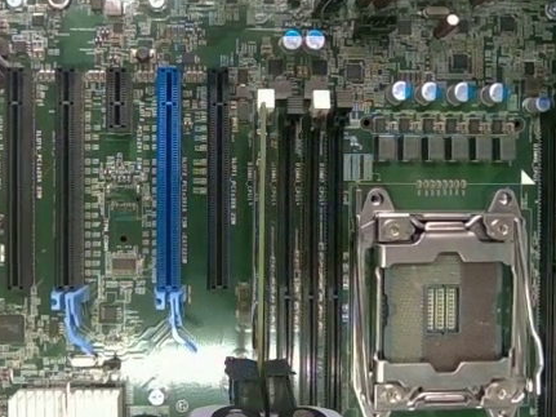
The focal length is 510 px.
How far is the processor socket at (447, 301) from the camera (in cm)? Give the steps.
Actual size ≈ 8.4 cm
Edges: (446, 408), (448, 211)
Apparent size = √((448 - 446)² + (408 - 211)²) = 197 px
Depth = focal length × actual size / apparent size = 510 × 8.4 / 197 = 21.7 cm
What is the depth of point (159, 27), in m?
0.216
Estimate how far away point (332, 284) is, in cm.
21.7
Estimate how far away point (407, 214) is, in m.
0.217
